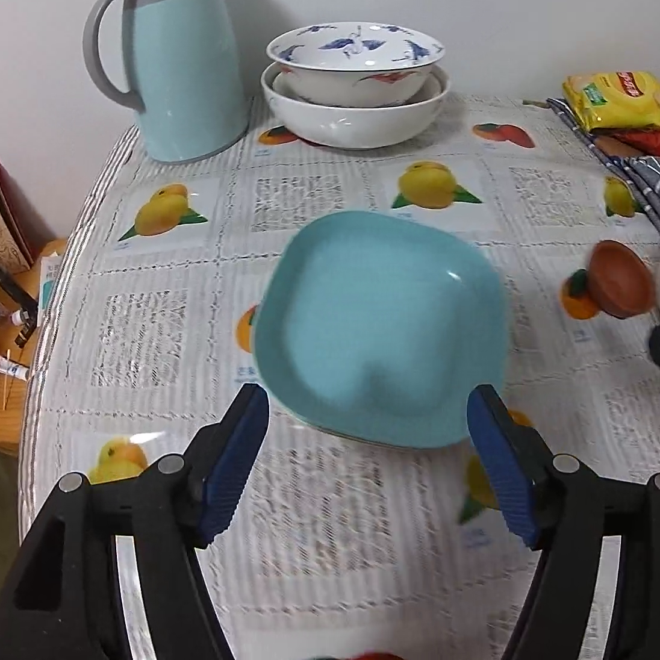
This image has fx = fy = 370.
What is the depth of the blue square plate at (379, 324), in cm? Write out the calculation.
Actual size ≈ 14.2 cm
Opposite edges: (263, 301), (505, 359)
Size in the image = sqrt((505 - 263)^2 + (359 - 301)^2) = 249 px
Depth = focal length * actual size / size in the image = 370 * 14.2 / 249 = 21.1 cm
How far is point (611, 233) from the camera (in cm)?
31.8
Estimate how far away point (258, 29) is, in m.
0.353
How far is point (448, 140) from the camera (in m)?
0.376
